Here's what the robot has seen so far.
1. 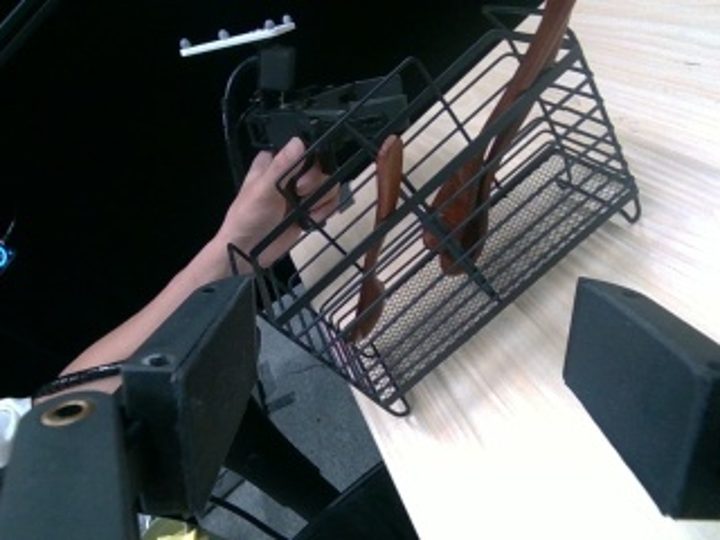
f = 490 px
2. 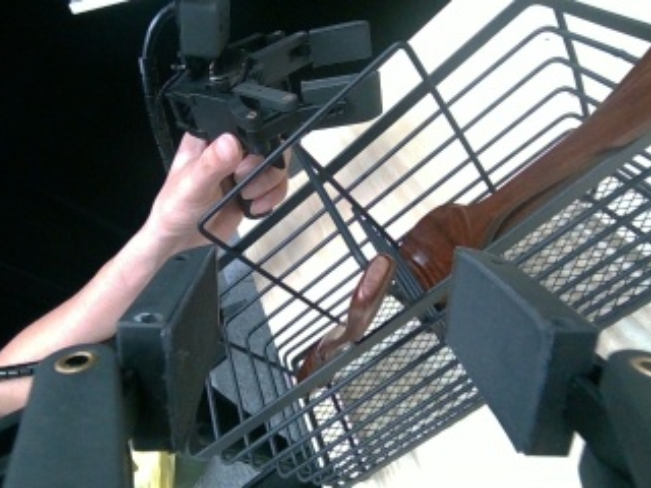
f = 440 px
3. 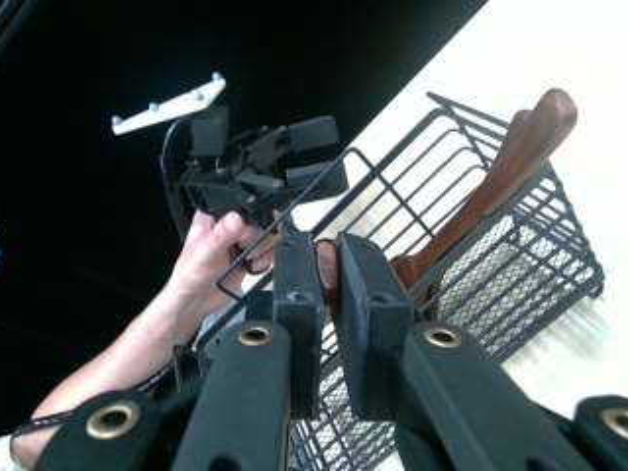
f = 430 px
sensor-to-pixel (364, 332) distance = 7.7 cm
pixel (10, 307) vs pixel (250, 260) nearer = pixel (250, 260)
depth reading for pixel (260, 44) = 92.5 cm
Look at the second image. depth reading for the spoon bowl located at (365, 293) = 10.5 cm
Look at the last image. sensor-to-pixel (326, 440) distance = 31.4 cm
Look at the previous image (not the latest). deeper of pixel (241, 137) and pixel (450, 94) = pixel (450, 94)
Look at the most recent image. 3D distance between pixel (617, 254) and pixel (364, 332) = 25.6 cm
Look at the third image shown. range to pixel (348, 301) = 9.2 cm
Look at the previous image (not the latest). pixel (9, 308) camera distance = 97.0 cm
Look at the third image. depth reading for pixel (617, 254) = 26.8 cm
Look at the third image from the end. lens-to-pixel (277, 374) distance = 149.2 cm
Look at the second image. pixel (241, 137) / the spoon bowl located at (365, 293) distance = 15.6 cm
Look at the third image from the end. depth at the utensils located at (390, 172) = 21.3 cm
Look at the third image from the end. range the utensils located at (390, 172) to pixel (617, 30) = 33.9 cm
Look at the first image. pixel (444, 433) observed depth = 30.0 cm
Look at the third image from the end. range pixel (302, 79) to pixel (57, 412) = 105.7 cm
